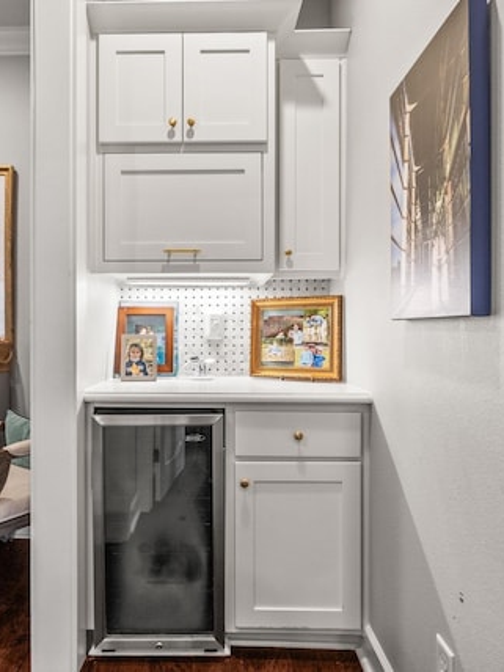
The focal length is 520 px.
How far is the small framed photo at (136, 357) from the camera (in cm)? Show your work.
Endpoints: (138, 334), (138, 380)
Real size ≈ 20.4 cm
Size in the image = 380 − 334 = 46 px
Depth = focal length × real size ÷ size in the image = 520 × 20.4 ÷ 46 = 230.6 cm
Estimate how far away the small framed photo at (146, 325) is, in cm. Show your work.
Endpoints: (159, 304), (159, 375)
Real size ≈ 32.9 cm
Size in the image = 375 − 304 = 71 px
Depth = focal length × real size ÷ size in the image = 520 × 32.9 ÷ 71 = 241.0 cm
